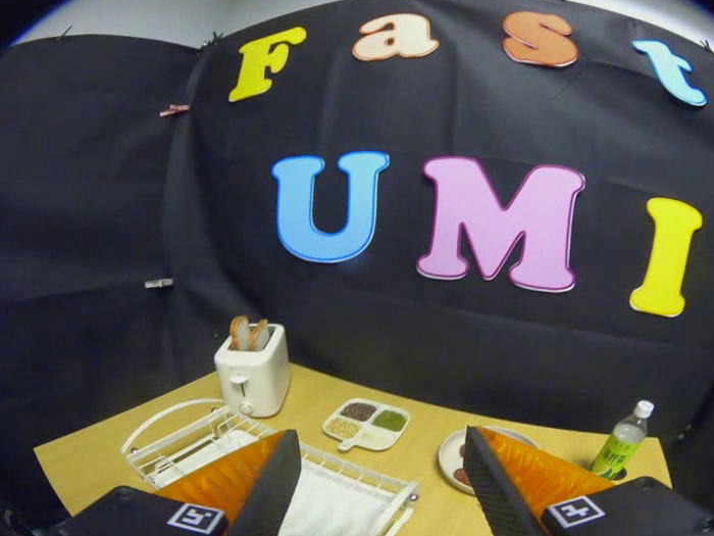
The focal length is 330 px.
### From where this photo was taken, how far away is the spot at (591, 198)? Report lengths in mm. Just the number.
550

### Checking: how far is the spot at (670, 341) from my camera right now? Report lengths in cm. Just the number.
49.3

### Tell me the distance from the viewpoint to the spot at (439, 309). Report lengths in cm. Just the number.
72.8

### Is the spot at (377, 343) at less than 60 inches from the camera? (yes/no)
yes

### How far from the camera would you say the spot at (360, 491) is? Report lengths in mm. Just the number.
404

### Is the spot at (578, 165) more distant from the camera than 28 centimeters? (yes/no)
yes

